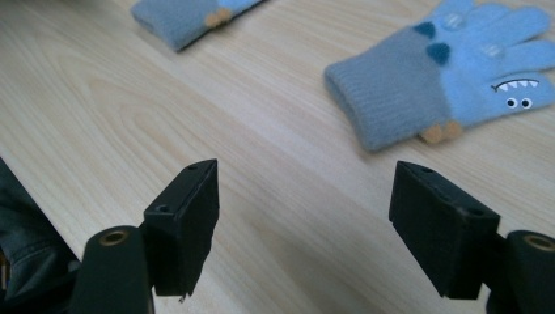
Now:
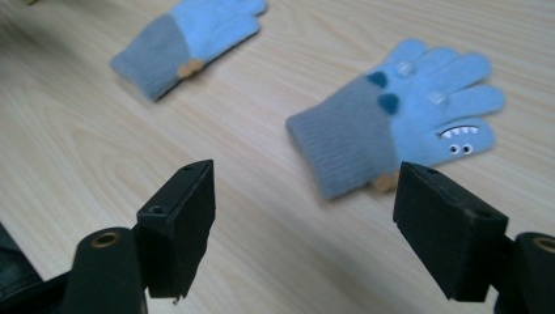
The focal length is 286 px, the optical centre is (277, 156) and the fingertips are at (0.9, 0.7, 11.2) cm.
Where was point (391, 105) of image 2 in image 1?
[442, 54]
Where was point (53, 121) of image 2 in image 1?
[67, 69]
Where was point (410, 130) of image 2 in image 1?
[462, 81]
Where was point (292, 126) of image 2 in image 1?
[332, 73]
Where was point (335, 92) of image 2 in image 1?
[379, 42]
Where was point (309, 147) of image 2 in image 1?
[353, 93]
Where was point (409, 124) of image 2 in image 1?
[461, 76]
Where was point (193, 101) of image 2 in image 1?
[219, 53]
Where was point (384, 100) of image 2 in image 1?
[434, 49]
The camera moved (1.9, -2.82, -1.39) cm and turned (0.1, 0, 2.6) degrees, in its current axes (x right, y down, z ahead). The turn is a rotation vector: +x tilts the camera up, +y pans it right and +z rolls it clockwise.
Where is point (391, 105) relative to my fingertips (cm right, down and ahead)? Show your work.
In image 1: (442, 54)
Lens distortion: small
Without the rotation = (442, 54) rotated by (-0.1, 0, -2.6) degrees = (437, 47)
Disparity in y = 47 - 105 = -58 px
Pixels from centre = 47 - 156 = -109 px
Depth = (focal length * move down - pixels from centre * move ahead) / disparity = (286 * (-2.82) - (-109) * (-1.39)) / (-58) = (-806.52 - 151.51) / (-58) = -958.03 / (-58) = 16.5 cm
Right of the camera = (x - centre x) * depth / focal length = (391 - 277) * 16.5 / 286 = 6.6 cm
Down from the camera = (y - centre y) * depth / focal length = (105 - 156) * 16.5 / 286 = -2.9 cm
Offset = (right, down, depth) - fingertips = (6.6, -2.9, 16.5) - (0.9, 0.7, 11.2) = (5.7, -3.6, 5.3) cm
Would the fingertips close on that exact spot? no
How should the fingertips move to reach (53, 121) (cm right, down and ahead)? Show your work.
In image 1: (67, 69)
Lens distortion: small
Without the rotation = (67, 69) rotated by (-0.1, 0, -2.6) degrees = (63, 79)
Disparity in y = 79 - 121 = -42 px
Pixels from centre = 79 - 156 = -77 px
Depth = (focal length * move down - pixels from centre * move ahead) / disparity = (286 * (-2.82) - (-77) * (-1.39)) / (-42) = (-806.52 - 107.03) / (-42) = -913.55 / (-42) = 21.8 cm
Right of the camera ~ -17.3 cm
Down from the camera ~ -2.8 cm
Offset = (right, down, depth) - fingertips = (-17.3, -2.8, 21.8) - (0.9, 0.7, 11.2) = (-18.2, -3.5, 10.6) cm
Would the fingertips close on that exact spot? no
